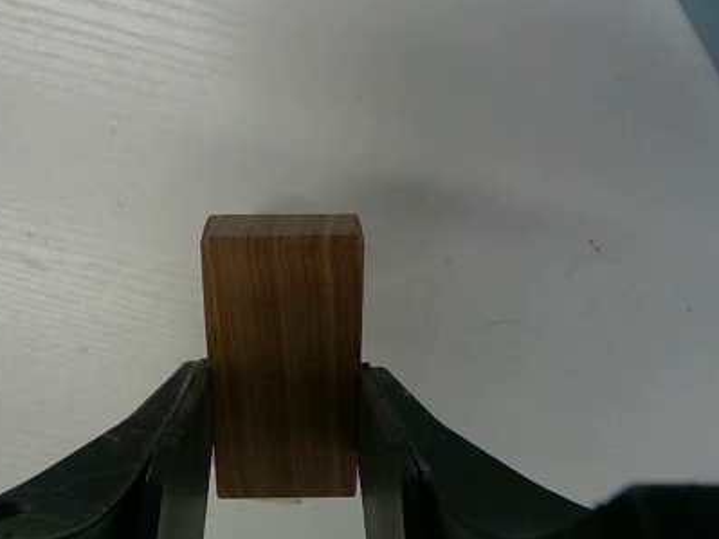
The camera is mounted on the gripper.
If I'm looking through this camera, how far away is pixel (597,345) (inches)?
10.9 inches, roughly.
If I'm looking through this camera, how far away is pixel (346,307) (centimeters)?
It's 13.6 centimeters away.
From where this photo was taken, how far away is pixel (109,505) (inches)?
2.8 inches.
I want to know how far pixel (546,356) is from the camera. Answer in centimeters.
Estimated at 27.5 centimeters.
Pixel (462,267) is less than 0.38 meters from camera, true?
Yes.
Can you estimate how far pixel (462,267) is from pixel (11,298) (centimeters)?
~16.0 centimeters
